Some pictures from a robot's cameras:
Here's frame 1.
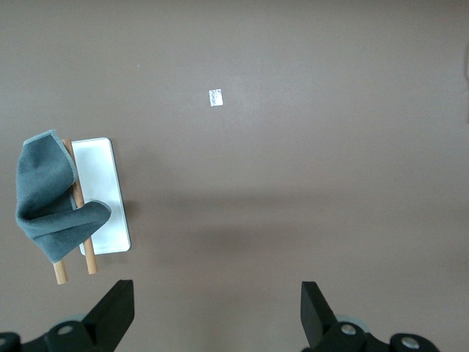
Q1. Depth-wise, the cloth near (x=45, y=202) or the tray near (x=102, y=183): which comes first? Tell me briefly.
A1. Pretty sure it's the cloth.

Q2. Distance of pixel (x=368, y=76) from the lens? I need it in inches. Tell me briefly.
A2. The camera is 21.1 in from pixel (x=368, y=76).

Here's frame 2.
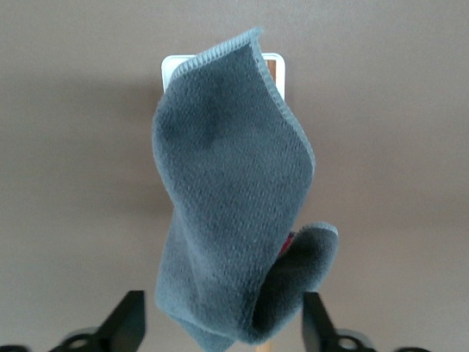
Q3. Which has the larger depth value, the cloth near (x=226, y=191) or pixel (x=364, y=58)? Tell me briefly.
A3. I'd go with pixel (x=364, y=58).

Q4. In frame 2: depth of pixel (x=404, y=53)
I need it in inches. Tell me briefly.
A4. 11.5 in.

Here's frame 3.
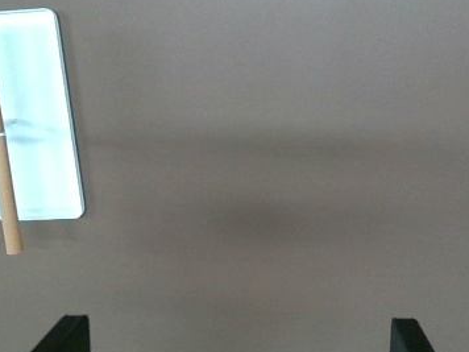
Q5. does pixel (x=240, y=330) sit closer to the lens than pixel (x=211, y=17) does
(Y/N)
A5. N

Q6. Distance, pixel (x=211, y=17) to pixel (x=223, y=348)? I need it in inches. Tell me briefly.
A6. Approximately 15.6 in.

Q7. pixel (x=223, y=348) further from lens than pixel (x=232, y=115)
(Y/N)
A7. Y

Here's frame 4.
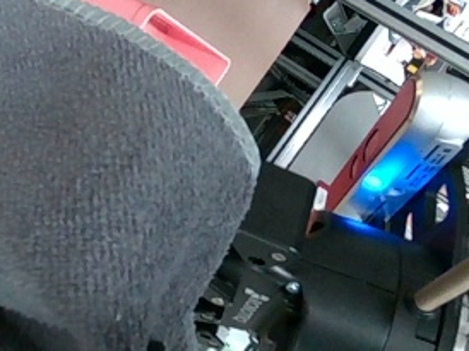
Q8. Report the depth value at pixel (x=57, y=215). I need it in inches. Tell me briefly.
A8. Approximately 6.0 in.

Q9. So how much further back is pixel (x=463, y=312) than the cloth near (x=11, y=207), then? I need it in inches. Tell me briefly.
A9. 5.0 in.

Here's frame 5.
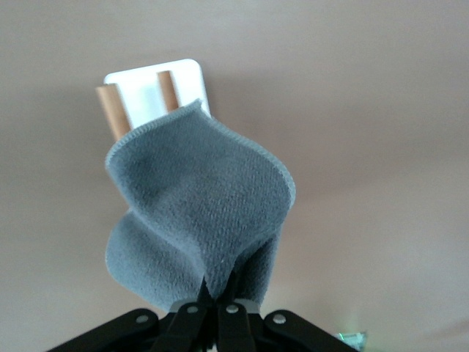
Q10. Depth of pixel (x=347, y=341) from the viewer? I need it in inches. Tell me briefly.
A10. The camera is 24.2 in from pixel (x=347, y=341).

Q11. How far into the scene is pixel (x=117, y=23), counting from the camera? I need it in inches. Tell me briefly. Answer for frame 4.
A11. Estimated at 6.6 in.

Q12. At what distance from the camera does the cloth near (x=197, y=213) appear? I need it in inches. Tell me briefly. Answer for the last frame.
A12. I'd say 5.8 in.

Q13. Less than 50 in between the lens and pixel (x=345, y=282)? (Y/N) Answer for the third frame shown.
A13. Y

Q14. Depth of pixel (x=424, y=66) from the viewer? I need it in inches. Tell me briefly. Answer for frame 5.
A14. Its depth is about 14.3 in.

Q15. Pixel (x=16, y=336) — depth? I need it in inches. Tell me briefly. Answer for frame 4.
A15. Approximately 6.4 in.

